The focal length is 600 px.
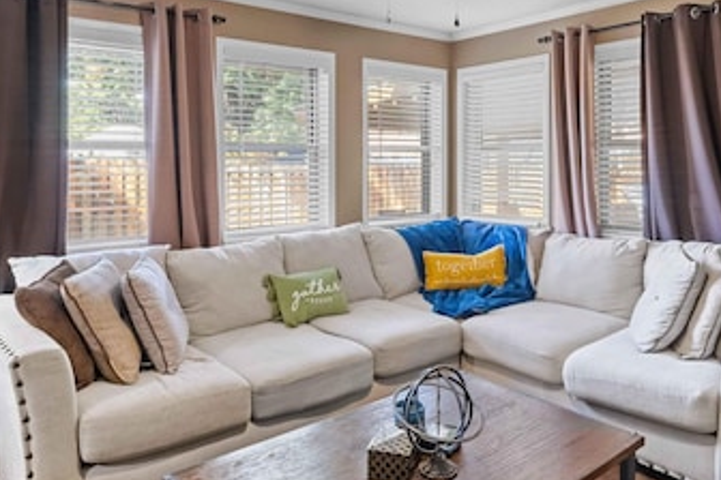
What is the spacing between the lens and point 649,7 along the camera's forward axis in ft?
11.6

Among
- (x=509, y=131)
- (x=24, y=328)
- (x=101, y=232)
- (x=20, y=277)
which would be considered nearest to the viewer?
(x=24, y=328)

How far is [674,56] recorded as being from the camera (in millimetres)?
3351

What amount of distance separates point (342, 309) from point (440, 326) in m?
0.57

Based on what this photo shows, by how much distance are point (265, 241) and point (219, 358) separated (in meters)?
0.91

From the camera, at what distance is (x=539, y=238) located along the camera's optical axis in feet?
13.0

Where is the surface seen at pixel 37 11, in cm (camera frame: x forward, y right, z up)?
(300, -162, 116)

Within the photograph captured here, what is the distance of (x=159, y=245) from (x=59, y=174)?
64cm

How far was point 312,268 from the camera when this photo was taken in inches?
145

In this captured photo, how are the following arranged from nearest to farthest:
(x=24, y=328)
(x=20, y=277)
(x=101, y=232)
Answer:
(x=24, y=328) → (x=20, y=277) → (x=101, y=232)

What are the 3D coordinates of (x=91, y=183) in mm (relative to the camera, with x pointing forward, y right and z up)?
(3384, -1475, 332)

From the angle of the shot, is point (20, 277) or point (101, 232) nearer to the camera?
point (20, 277)

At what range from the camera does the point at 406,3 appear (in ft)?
12.8

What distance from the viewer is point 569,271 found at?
369cm

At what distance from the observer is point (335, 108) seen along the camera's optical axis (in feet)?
13.9

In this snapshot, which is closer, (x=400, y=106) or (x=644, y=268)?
(x=644, y=268)

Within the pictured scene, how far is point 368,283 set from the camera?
3.87m

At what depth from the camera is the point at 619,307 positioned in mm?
3442

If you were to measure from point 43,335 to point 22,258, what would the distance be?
0.86 metres

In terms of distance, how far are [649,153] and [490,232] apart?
1.15 m

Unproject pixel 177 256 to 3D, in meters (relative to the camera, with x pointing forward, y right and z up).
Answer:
(3.28, -0.96, -0.07)

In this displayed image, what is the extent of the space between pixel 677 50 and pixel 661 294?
1463 millimetres
